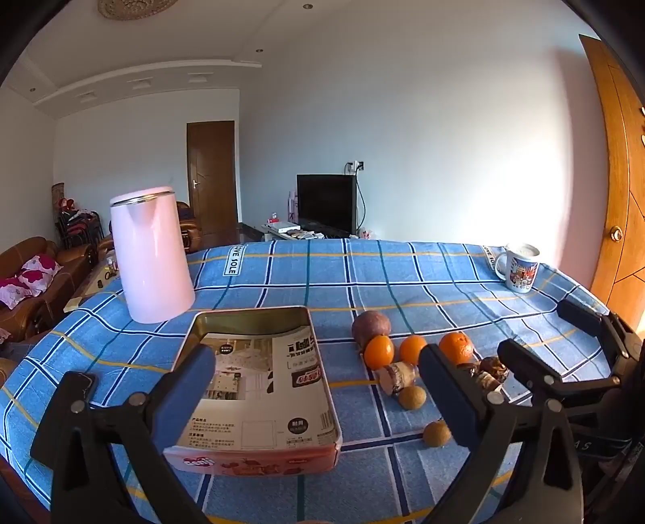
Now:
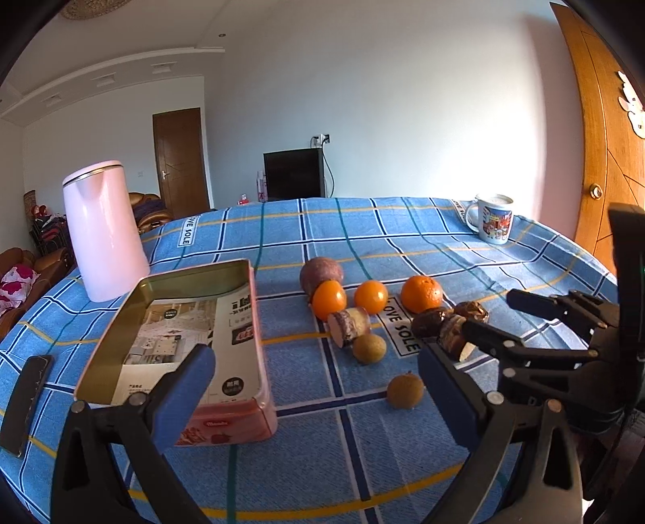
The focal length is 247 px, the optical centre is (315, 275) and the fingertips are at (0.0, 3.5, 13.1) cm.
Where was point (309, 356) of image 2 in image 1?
[362, 401]
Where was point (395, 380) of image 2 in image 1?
[430, 425]
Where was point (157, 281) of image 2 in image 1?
[216, 317]
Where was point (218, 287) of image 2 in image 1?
[273, 328]
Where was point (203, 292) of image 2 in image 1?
[258, 330]
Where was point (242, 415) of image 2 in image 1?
[320, 455]
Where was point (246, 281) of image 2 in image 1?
[301, 326]
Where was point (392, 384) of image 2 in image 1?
[428, 428]
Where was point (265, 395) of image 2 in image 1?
[342, 440]
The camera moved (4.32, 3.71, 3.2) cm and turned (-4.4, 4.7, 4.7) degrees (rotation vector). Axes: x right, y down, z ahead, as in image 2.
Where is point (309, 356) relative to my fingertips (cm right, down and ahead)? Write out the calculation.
In image 1: (362, 401)
Lens distortion: too large to triangulate
Depth ≈ 20.4 cm
Right of the camera ≈ -0.5 cm
Down from the camera ≈ 6.9 cm
From the fingertips = (right, down, depth) − fingertips = (-0.5, 6.9, 20.4) − (0.0, 3.5, 13.1) = (-0.5, 3.4, 7.3) cm
Between the fingers? no
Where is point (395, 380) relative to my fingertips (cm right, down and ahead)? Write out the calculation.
In image 1: (430, 425)
Lens distortion: too large to triangulate
Depth ≈ 15.4 cm
Right of the camera ≈ 5.5 cm
Down from the camera ≈ 7.2 cm
From the fingertips = (right, down, depth) − fingertips = (5.5, 7.2, 15.4) − (0.0, 3.5, 13.1) = (5.5, 3.7, 2.3) cm
Between the fingers? no
